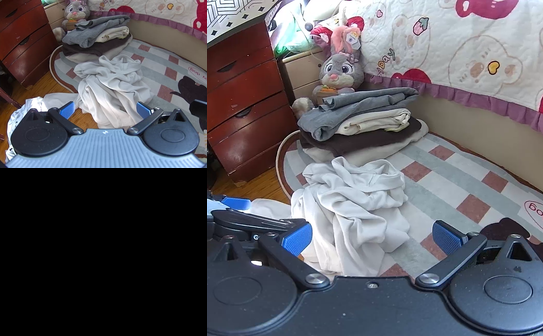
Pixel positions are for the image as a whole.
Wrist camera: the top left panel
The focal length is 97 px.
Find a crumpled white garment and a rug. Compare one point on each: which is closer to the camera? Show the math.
Crumpled white garment: pixel (111, 88), depth ≈ 31.5 cm
Rug: pixel (161, 67), depth ≈ 44.7 cm
Compare the depths: 31.5 < 44.7
Closer to the camera: crumpled white garment
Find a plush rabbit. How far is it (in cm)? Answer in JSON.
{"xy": [76, 11], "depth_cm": 58.9}
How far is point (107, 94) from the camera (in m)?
0.321
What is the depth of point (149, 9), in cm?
41.6
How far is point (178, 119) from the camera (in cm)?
7.2
